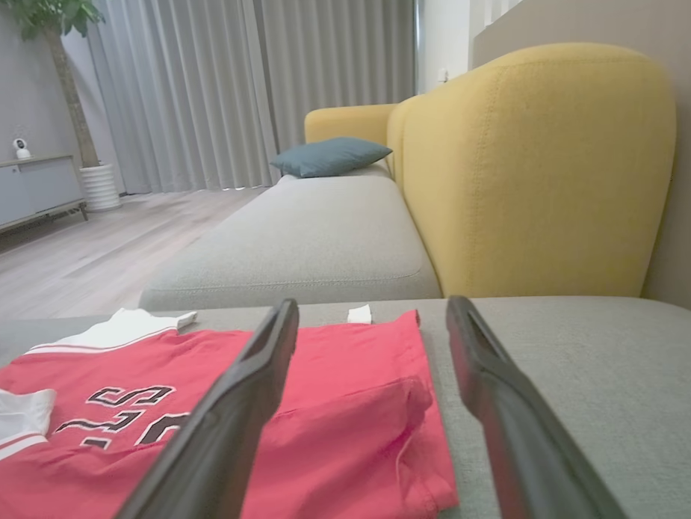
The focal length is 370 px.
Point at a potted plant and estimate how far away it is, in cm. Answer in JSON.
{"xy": [53, 9], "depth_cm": 251.2}
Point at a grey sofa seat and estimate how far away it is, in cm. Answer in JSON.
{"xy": [318, 244], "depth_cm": 73.1}
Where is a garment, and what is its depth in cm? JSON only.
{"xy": [352, 461], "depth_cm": 22.0}
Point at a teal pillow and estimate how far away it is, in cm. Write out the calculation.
Pixel: (325, 158)
Edges: (278, 168), (383, 146)
Span in the image = √((383 − 278)² + (168 − 146)²) = 107 px
Physical span ≈ 53.0 cm
Depth = focal length × physical span ÷ span in the image = 370 × 53.0 ÷ 107 = 183.3 cm
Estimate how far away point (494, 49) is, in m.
1.348
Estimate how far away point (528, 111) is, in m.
0.485
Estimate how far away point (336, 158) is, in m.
1.694
